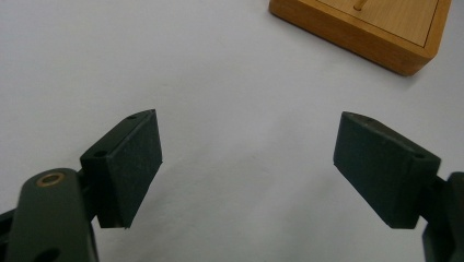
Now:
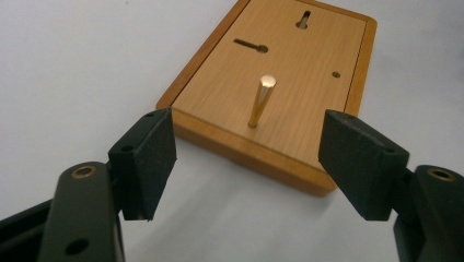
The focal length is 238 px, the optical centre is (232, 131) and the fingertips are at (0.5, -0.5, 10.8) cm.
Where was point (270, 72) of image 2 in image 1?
out of view
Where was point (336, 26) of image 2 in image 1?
out of view
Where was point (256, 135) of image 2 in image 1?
[361, 16]
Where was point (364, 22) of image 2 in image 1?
out of view
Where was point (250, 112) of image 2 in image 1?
[355, 0]
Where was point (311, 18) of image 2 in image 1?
out of view
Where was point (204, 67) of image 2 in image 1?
out of view
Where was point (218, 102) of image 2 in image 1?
out of view
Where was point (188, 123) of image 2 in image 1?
[306, 0]
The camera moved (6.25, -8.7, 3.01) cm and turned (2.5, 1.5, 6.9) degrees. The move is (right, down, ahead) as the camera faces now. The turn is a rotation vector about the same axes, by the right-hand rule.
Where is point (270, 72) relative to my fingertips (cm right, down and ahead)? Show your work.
Match in image 1: out of view, so can't triangulate
Estimated depth ≈ 16.9 cm
Right of the camera = (x − centre x) × depth ÷ focal length = (270 − 232) × 16.9 ÷ 238 = 2.7 cm
Down from the camera = (y − centre y) × depth ÷ focal length = (72 − 131) × 16.9 ÷ 238 = -4.2 cm
From the fingertips = (right, down, depth) − fingertips = (2.7, -4.2, 16.9) − (0.5, -0.5, 10.8) = (2.2, -3.7, 6.1) cm
Would the fingertips close on that exact spot? no
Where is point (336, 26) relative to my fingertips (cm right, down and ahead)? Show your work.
Match in image 1: out of view, so can't triangulate
Estimated depth ≈ 20.1 cm
Right of the camera = (x − centre x) × depth ÷ focal length = (336 − 232) × 20.1 ÷ 238 = 8.8 cm
Down from the camera = (y − centre y) × depth ÷ focal length = (26 − 131) × 20.1 ÷ 238 = -8.9 cm
From the fingertips = (right, down, depth) − fingertips = (8.8, -8.9, 20.1) − (0.5, -0.5, 10.8) = (8.3, -8.4, 9.3) cm
Would the fingertips close on that exact spot? no
